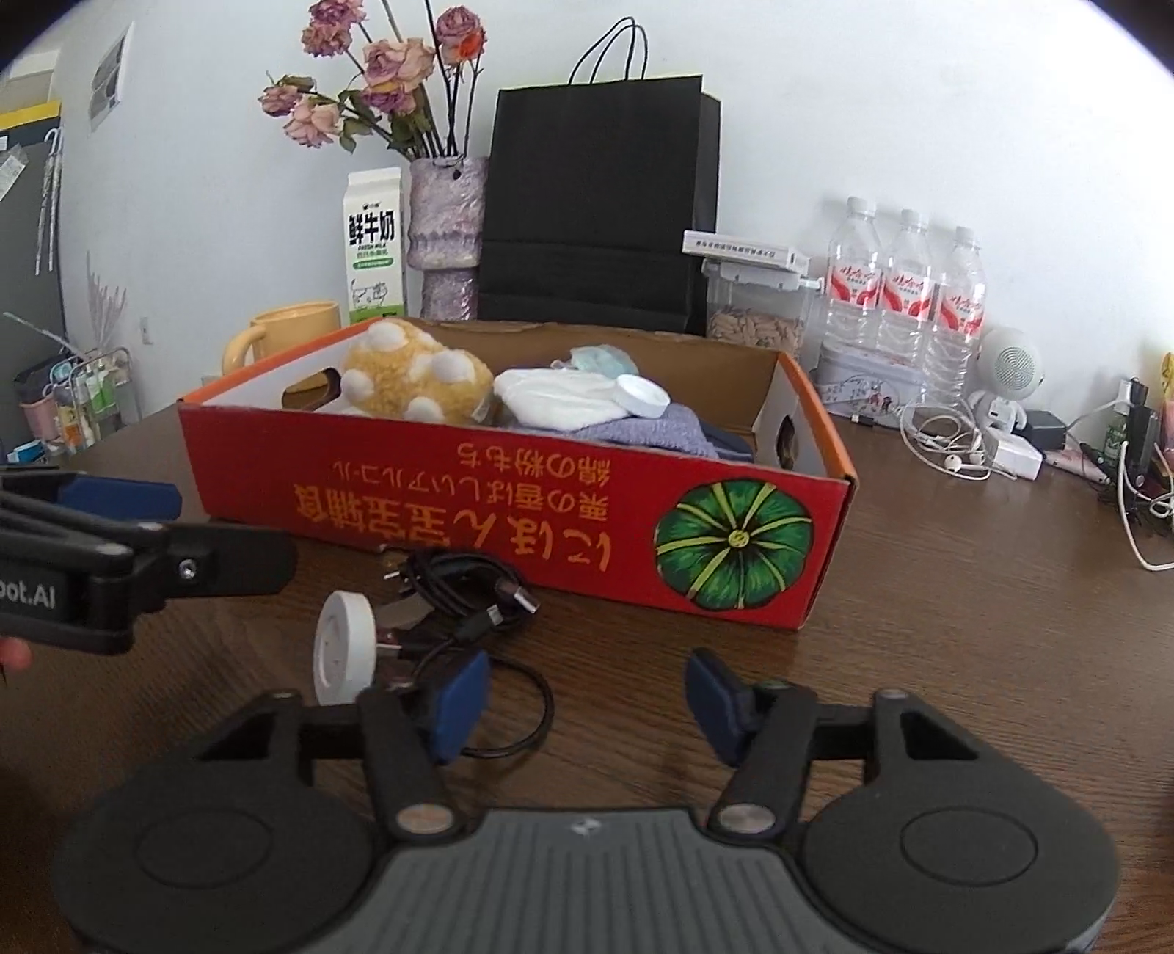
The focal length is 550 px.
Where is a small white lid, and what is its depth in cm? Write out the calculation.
Position in the image: (637, 395)
Edges: (615, 385), (666, 408)
Apparent size = √((666 − 615)² + (408 − 385)²) = 56 px
Real size ≈ 2.8 cm
Depth = focal length × real size / apparent size = 550 × 2.8 / 56 = 27.5 cm
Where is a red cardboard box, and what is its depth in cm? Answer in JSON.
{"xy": [633, 525], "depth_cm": 20.2}
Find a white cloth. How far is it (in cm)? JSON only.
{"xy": [548, 398], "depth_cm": 25.5}
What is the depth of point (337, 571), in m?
0.232
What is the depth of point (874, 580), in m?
0.249
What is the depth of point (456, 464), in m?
0.205
